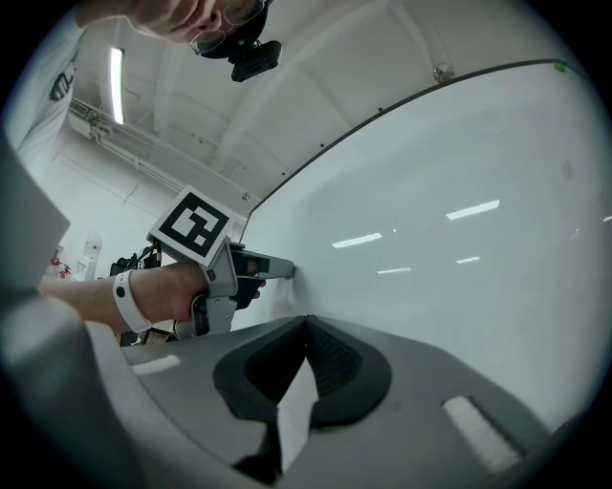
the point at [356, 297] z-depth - 5 in.
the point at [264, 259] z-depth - 7 in.
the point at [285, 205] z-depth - 14 in.
